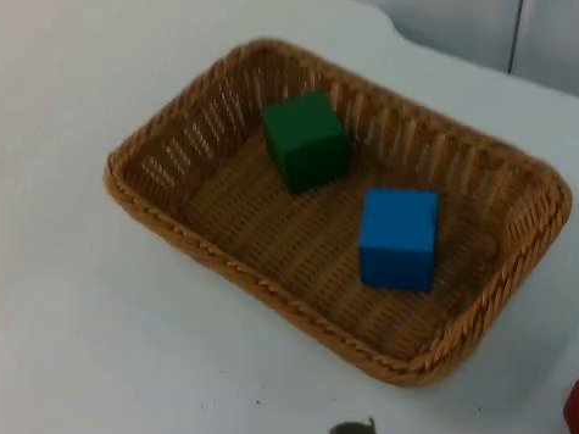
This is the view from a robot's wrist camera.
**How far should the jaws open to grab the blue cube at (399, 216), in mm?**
About 49mm, judging by the image.

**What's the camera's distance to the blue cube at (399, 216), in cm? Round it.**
50cm.

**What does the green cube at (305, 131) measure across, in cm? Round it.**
Maybe 6cm.

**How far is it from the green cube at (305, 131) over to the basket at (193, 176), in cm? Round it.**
Roughly 10cm in a straight line.

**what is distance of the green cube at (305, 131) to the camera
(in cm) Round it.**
The camera is 55cm from the green cube at (305, 131).

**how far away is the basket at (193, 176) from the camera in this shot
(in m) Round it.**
Its depth is about 0.59m.

